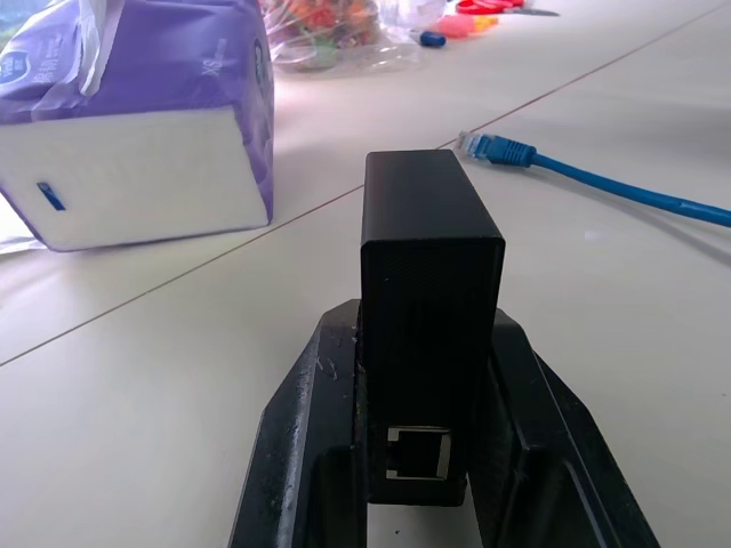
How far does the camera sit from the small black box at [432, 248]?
~6.1 centimeters
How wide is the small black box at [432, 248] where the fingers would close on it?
~1.9 centimeters
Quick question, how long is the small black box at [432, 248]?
~7.0 centimeters
